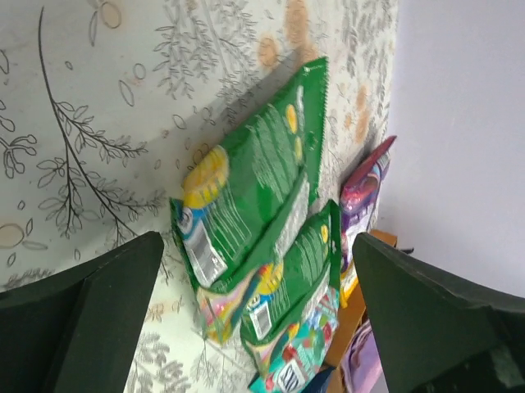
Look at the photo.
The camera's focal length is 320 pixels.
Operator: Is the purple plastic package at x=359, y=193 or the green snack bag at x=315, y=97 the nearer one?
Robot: the green snack bag
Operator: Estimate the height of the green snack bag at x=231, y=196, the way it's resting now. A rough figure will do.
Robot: 3 cm
